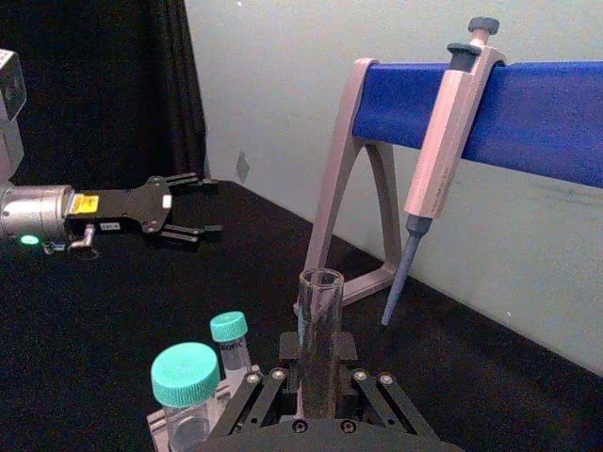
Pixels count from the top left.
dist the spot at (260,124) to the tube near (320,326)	66.0cm.
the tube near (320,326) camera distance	13.9cm.
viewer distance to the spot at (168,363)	19.1cm.
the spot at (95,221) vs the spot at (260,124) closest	The spot at (95,221).
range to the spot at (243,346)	22.7cm.
